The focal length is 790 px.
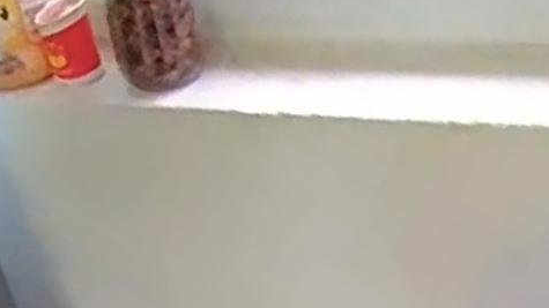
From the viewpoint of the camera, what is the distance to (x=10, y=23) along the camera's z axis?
82.9 cm

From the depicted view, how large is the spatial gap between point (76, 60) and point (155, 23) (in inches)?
4.55

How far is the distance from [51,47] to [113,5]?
9.0cm

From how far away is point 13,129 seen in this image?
87.1 cm

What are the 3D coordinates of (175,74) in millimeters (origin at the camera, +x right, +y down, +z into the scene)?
(-100, -82, 818)

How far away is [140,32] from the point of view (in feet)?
2.613

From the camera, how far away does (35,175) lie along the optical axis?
0.904m

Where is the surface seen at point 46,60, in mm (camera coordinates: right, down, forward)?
(-233, -98, 844)

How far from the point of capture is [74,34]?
0.847m

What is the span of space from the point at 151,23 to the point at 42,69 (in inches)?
5.48

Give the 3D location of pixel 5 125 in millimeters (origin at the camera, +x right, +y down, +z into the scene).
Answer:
(-280, -32, 867)

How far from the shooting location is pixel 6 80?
2.790ft

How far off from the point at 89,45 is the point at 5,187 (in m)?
0.180

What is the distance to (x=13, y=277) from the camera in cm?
95.3

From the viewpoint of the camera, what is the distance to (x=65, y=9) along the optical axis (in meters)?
0.861

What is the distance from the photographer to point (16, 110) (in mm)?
859
